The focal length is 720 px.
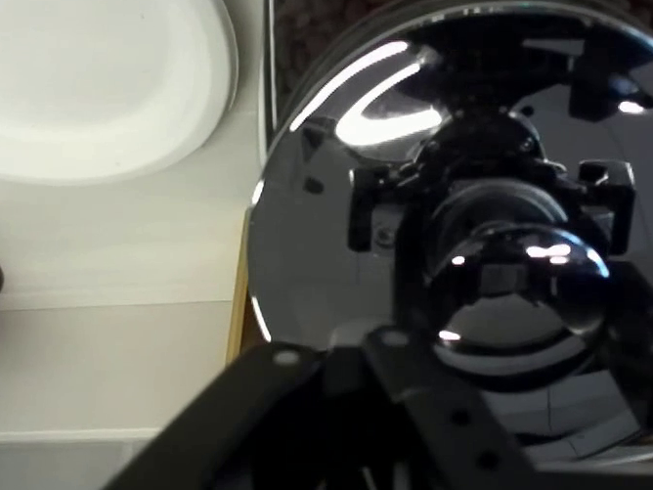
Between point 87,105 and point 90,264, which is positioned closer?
point 87,105

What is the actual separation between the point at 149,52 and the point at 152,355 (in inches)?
11.13

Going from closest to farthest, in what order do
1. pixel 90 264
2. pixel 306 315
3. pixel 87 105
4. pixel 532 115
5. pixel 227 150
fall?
pixel 532 115 → pixel 306 315 → pixel 87 105 → pixel 227 150 → pixel 90 264

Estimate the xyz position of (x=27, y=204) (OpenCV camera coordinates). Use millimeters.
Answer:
(-190, -26, 473)

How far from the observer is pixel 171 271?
0.538m

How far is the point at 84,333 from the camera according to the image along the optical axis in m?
0.584

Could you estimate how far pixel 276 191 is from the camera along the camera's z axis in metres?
0.208

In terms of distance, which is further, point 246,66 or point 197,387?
point 197,387

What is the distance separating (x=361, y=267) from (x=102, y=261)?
0.362 m

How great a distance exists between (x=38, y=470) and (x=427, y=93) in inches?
18.49

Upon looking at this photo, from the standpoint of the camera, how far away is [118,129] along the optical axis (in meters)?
0.394

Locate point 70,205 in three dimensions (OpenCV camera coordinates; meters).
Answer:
(-0.162, -0.025, 0.470)

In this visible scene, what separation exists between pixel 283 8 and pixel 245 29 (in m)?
0.120

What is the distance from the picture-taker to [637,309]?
138 mm

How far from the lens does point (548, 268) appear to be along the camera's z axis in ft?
0.526

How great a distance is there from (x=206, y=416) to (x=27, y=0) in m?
0.285

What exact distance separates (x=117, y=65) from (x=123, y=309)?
27.5 cm

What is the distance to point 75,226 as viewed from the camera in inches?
19.40

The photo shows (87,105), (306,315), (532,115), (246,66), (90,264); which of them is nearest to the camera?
(532,115)

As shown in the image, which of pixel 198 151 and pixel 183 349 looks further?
pixel 183 349

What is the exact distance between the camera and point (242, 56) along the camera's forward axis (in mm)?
351

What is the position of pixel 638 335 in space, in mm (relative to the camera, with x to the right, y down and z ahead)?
(61, 18, 136)

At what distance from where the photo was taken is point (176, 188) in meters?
0.448
